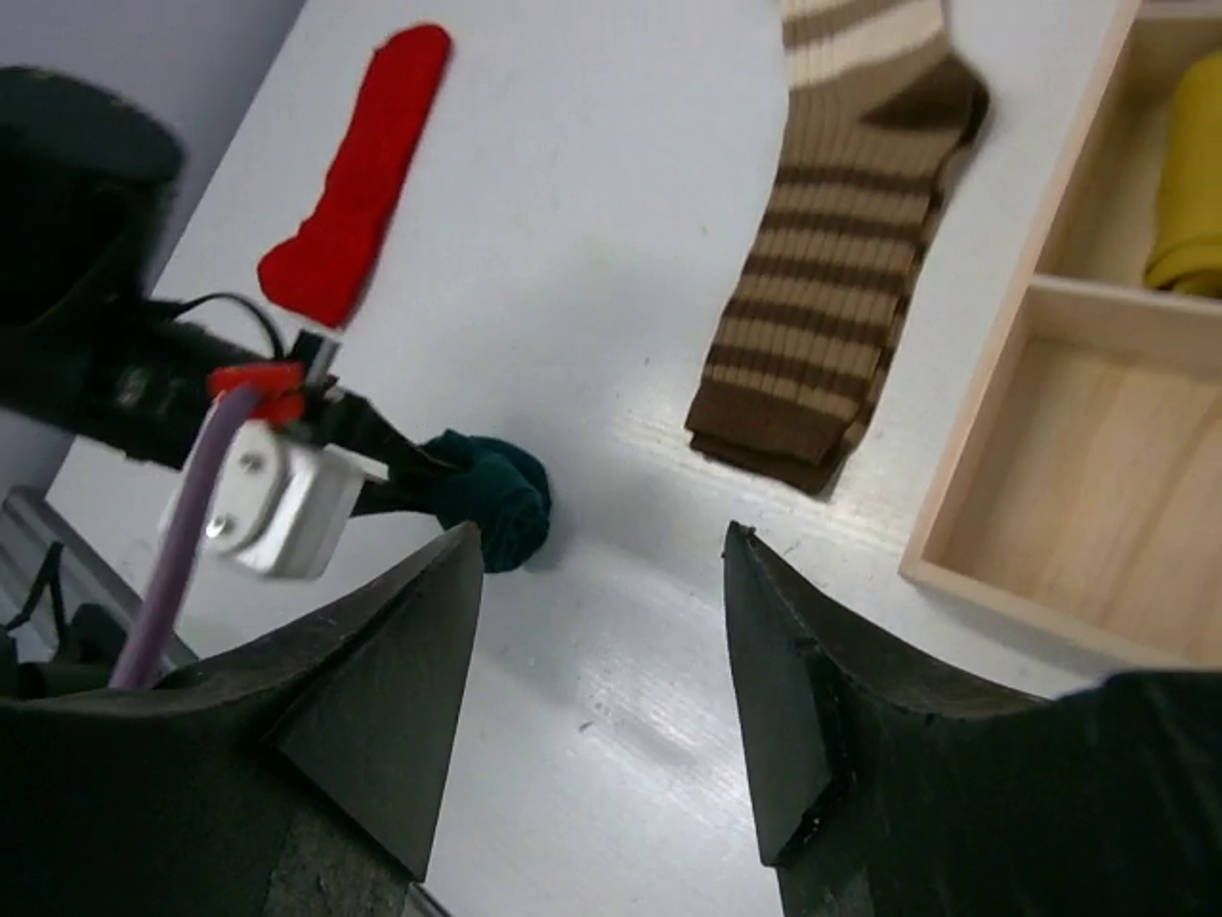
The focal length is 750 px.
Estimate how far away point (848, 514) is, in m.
0.314
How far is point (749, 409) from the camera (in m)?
0.337
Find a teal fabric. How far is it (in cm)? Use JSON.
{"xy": [503, 495], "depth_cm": 34.8}
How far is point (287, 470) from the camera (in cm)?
21.8
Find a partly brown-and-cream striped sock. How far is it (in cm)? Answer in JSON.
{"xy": [884, 100], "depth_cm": 34.9}
